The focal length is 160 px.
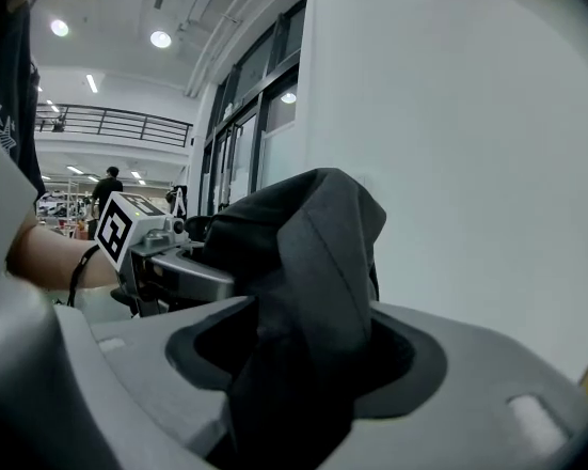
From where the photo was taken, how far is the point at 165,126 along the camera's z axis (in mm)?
3233

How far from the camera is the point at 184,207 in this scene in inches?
118.64

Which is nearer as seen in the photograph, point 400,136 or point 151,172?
point 400,136

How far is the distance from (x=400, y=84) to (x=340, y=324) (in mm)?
797

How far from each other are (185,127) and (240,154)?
344.7cm

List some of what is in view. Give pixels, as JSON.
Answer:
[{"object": "backpack", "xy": [306, 272]}]

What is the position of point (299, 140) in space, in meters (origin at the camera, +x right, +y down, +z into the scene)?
(0.026, -0.493, 0.761)

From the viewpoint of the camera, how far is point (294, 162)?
797 mm

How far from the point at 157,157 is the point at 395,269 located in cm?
543.6

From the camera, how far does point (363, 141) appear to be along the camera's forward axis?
0.55 meters

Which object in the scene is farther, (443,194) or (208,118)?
(208,118)

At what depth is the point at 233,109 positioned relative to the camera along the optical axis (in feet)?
6.54

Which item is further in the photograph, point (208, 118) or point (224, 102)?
point (208, 118)

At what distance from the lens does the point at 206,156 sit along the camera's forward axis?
10.920ft

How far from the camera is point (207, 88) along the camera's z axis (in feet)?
9.59

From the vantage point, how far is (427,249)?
0.42m

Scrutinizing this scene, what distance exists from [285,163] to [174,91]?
5.20 metres

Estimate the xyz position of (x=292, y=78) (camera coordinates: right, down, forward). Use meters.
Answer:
(-0.021, -1.585, 1.221)
